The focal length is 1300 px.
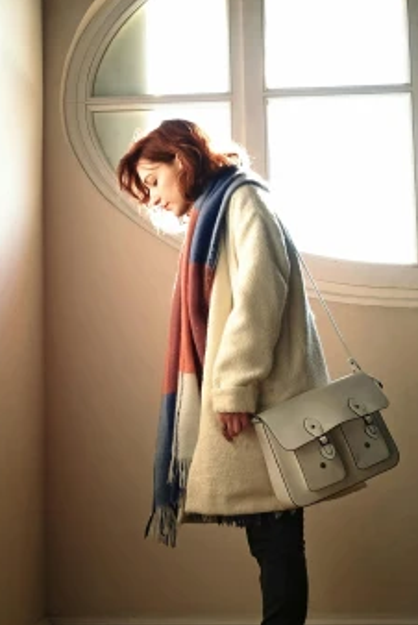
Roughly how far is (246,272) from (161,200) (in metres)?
0.36

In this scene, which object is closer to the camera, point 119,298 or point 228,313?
point 228,313

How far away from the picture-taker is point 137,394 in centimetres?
366

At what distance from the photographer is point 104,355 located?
3.69 meters

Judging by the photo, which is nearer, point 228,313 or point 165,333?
point 228,313

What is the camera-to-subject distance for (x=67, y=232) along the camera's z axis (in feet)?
12.2

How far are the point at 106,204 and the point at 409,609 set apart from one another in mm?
1395

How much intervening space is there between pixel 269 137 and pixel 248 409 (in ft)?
3.97

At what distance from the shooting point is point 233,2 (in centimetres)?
380

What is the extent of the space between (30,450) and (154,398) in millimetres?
392

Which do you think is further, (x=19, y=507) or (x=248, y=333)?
(x=19, y=507)

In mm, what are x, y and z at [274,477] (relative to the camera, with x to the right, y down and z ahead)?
(138, 350, 2792)

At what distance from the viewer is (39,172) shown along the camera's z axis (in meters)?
3.70

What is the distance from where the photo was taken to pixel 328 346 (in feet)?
11.9

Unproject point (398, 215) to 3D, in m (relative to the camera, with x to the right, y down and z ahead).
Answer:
(0.54, -0.28, 3.74)

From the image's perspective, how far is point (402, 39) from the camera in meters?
3.78

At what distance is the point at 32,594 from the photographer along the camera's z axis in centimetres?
342

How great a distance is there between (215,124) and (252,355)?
1185mm

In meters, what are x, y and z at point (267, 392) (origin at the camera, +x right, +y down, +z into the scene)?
(0.13, 0.18, 2.87)

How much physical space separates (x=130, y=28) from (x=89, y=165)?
444 millimetres

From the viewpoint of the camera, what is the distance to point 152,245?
3.70 meters
